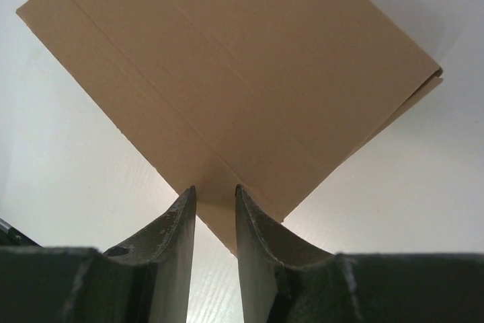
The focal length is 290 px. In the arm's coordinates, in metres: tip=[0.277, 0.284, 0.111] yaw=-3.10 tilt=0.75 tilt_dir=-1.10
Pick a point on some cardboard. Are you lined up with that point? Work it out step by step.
Cardboard: at (246, 87)
Spot straight below the gripper: (223, 187)
Gap right in the image ≈ 0.006 m
Gap up in the image ≈ 0.054 m
Image right, in the arm's axes = (cos(yaw), sin(yaw)) = (cos(-3.10), sin(-3.10)) = (-0.999, -0.042)
Image up, in the arm's axes = (-sin(yaw), cos(yaw)) = (0.042, -0.999)
Move = gap right * image right + gap up * image up = 0.006 * (-0.999, -0.042) + 0.054 * (0.042, -0.999) = (-0.004, -0.054) m
New position = tip + move = (0.277, 0.284) + (-0.004, -0.054) = (0.273, 0.230) m
Distance to move = sqrt((-0.004)^2 + (-0.054)^2) = 0.054 m
Lined up (within 0.02 m)? 0.054 >= 0.02, so no
